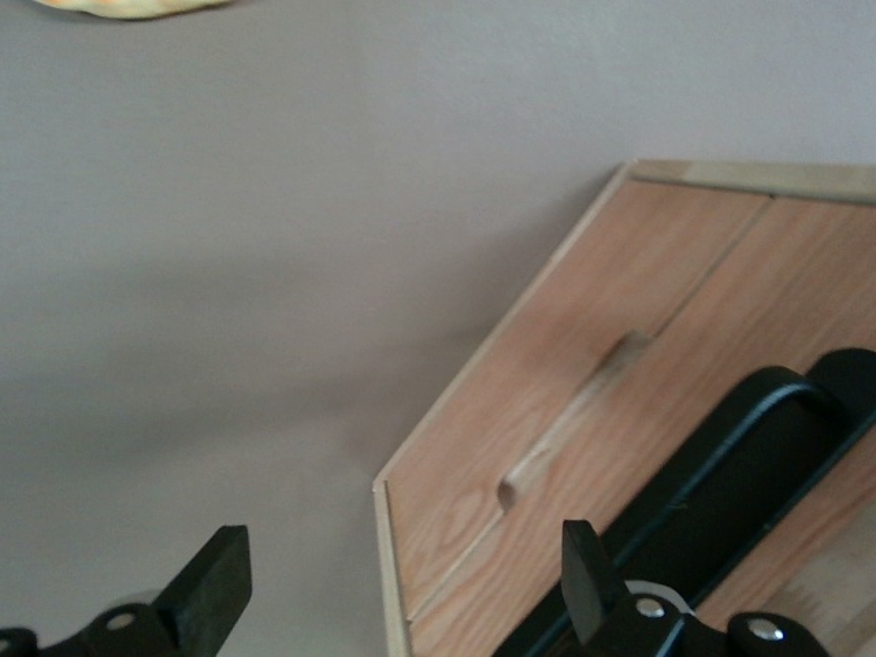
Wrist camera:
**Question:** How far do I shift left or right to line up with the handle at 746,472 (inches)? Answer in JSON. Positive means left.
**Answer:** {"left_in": -4.6}

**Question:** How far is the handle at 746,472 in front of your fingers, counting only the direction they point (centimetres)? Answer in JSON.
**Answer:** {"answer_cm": 1.7}

